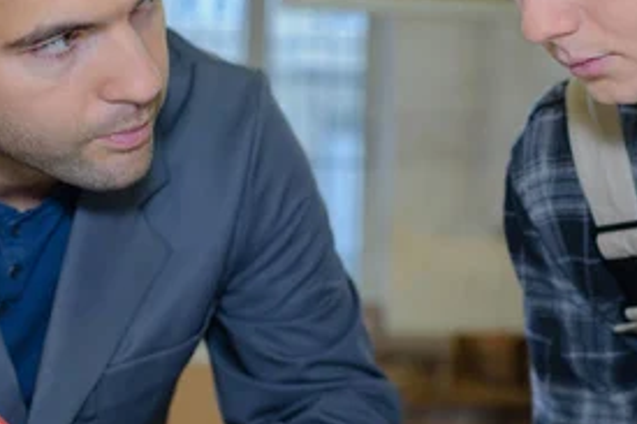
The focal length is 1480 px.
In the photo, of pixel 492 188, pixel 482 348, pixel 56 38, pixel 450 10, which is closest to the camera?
pixel 56 38

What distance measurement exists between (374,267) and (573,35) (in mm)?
8699

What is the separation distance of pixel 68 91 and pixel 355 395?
535mm

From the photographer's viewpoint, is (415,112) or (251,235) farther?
(415,112)

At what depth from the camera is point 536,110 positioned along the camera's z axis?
1.89 m

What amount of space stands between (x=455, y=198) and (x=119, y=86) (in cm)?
856

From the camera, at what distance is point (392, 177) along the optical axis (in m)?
10.2

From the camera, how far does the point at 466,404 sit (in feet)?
26.9

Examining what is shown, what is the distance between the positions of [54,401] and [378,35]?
29.1 feet

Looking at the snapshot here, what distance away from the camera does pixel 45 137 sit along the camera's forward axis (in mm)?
1722

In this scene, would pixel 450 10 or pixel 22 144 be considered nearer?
pixel 22 144

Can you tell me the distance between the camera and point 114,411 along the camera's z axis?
72.4 inches

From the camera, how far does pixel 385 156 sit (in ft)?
33.9

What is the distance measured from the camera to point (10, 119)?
1.74 m

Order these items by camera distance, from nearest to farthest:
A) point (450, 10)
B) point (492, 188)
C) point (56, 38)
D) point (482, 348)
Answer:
point (56, 38), point (450, 10), point (482, 348), point (492, 188)

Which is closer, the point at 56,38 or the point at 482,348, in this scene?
the point at 56,38

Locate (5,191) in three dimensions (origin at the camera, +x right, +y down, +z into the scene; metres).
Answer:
(-0.40, -0.03, 1.90)

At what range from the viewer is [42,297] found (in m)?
1.89

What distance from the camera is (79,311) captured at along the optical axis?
5.92 feet

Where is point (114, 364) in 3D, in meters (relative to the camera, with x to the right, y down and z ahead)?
(-0.25, 0.19, 1.81)

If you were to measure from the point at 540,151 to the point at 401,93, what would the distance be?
27.8 ft

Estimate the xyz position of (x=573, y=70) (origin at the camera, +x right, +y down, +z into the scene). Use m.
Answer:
(0.28, -0.15, 1.58)

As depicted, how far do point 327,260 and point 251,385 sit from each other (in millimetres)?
192
